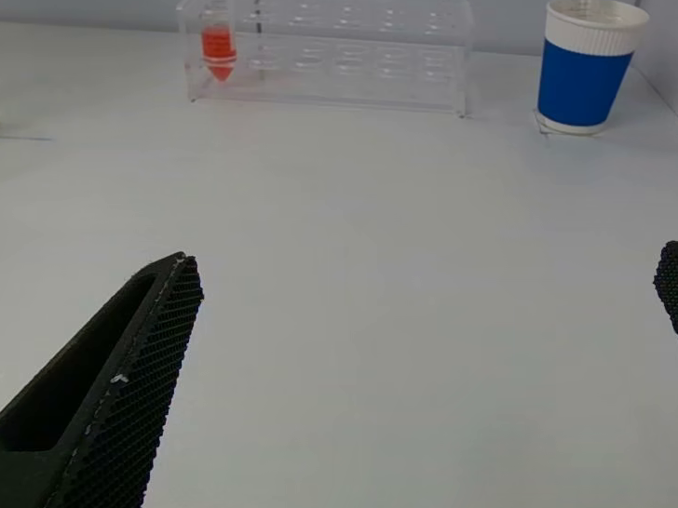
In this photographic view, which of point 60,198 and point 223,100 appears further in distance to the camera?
point 223,100

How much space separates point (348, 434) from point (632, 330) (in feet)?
0.533

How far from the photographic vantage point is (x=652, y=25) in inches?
23.53

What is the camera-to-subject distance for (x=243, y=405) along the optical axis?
0.875 ft

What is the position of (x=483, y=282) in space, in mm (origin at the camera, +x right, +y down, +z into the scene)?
(82, 16, 338)

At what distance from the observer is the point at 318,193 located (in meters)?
0.413

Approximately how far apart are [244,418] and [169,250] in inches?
5.24

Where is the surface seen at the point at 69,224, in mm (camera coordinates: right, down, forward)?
(-163, -17, 380)

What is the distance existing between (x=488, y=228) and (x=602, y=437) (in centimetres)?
16.3

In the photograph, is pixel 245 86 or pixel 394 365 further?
pixel 245 86

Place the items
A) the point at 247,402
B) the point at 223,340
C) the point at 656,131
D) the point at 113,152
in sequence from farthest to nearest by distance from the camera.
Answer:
the point at 656,131 → the point at 113,152 → the point at 223,340 → the point at 247,402

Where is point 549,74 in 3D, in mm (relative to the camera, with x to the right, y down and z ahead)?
(168, -142, 480)

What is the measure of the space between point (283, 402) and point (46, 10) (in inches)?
24.06

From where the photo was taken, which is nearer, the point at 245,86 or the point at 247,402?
the point at 247,402

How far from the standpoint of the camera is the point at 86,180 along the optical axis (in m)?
0.424

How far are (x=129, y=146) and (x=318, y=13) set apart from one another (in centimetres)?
30.0

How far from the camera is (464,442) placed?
250 millimetres

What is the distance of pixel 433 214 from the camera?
39.3cm

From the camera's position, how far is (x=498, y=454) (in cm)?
24.5

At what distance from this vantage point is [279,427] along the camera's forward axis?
0.843 feet

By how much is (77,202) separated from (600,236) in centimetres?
33.3

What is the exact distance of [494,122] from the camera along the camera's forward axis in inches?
20.13

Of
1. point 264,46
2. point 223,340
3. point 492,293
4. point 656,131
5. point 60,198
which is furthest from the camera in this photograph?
point 264,46
